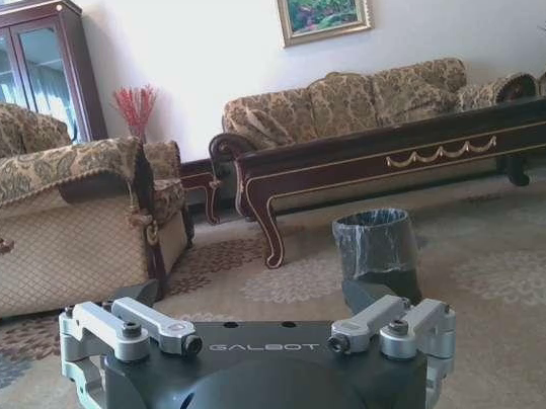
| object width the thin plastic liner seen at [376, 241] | 8.5 inches. |
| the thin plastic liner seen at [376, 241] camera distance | 43.9 inches. |
